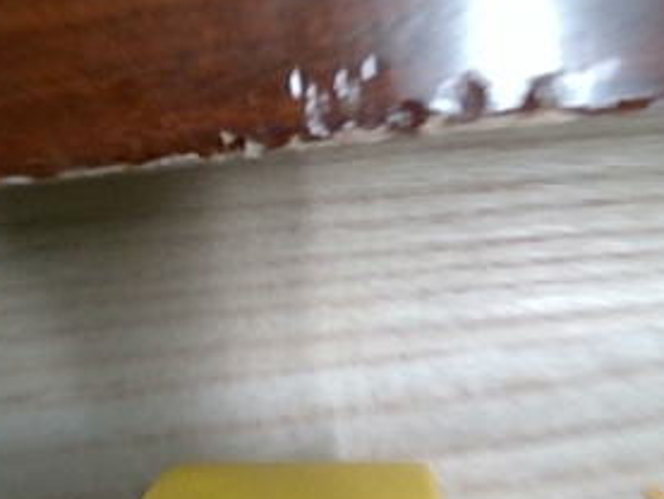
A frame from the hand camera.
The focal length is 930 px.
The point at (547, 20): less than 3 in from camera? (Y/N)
N
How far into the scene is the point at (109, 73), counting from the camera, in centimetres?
12.3 cm
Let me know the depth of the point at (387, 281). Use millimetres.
216 mm
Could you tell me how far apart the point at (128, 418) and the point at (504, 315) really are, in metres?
0.091 m
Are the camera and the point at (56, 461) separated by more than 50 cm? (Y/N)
N
